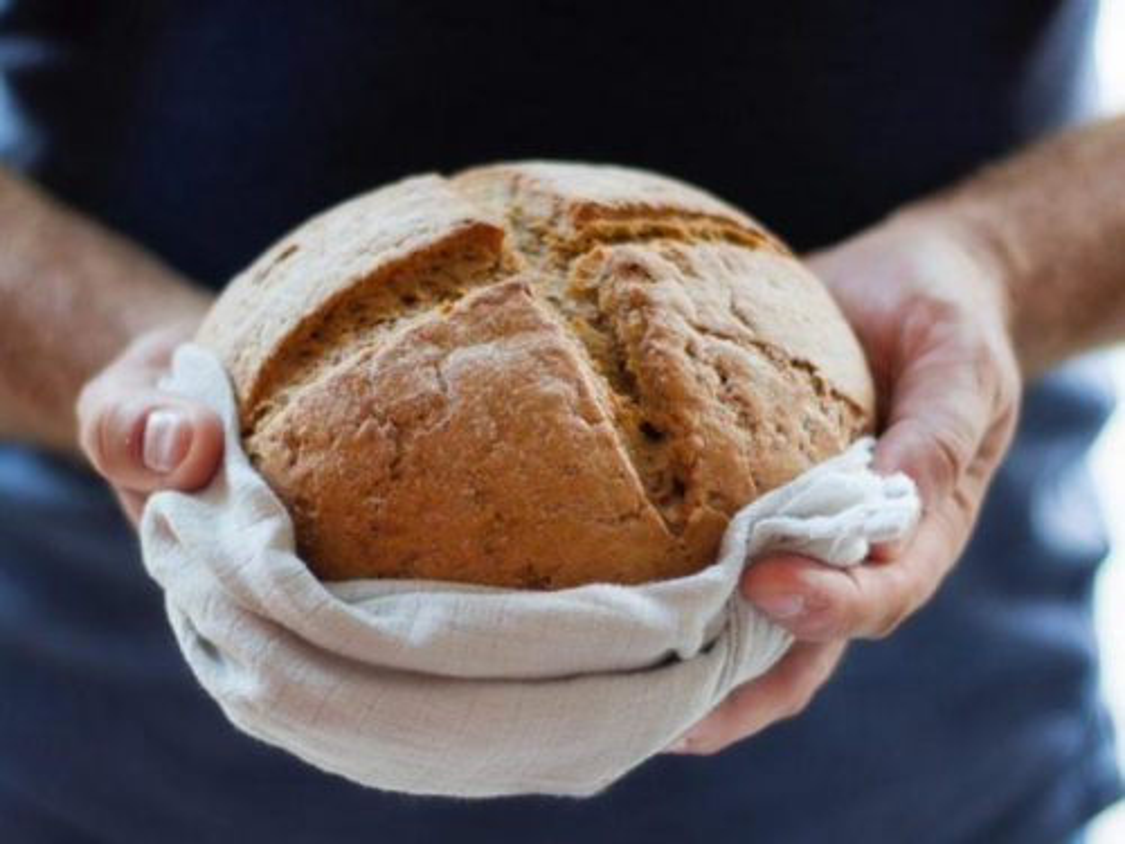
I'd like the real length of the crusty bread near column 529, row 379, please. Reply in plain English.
About 208 millimetres.

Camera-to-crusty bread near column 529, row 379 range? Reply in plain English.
Close to 634 millimetres.

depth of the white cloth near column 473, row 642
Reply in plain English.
Approximately 617 millimetres.

